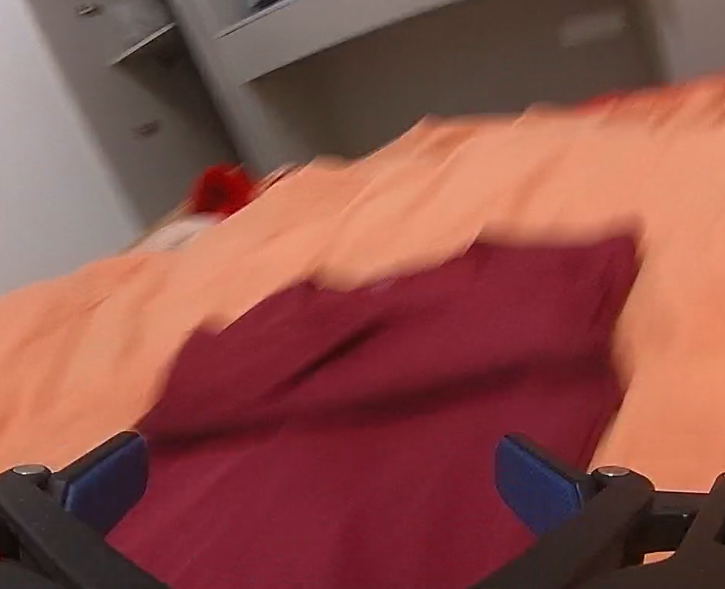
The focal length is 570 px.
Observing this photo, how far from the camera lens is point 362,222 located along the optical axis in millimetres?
673

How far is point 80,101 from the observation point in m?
1.89

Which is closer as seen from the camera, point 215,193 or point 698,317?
point 698,317

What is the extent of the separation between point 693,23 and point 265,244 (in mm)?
1468

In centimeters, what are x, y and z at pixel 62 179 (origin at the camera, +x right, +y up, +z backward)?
(-105.8, 41.6, -182.0)

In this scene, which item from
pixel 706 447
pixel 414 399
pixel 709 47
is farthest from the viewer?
pixel 709 47

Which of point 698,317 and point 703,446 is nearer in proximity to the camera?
point 703,446

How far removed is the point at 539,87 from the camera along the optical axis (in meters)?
2.09

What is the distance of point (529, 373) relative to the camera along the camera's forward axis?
321 millimetres

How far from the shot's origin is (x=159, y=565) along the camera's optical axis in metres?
0.28

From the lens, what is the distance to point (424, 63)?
2162 mm

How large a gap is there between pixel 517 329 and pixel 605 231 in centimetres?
15.8

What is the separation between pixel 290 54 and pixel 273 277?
1391 millimetres

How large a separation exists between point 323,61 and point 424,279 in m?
2.01

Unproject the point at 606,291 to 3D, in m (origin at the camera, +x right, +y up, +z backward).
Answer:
(0.161, 0.002, -0.356)

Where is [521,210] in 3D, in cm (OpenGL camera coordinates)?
(15.6, 8.2, -54.8)

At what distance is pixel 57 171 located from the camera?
1796 millimetres

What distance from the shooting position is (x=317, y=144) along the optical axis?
2264mm

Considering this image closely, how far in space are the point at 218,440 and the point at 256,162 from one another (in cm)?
164.4

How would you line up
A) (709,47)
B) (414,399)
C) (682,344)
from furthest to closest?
(709,47) → (414,399) → (682,344)

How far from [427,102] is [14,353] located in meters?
1.92

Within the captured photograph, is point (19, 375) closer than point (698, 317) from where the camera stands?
No

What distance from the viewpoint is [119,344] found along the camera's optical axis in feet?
2.25
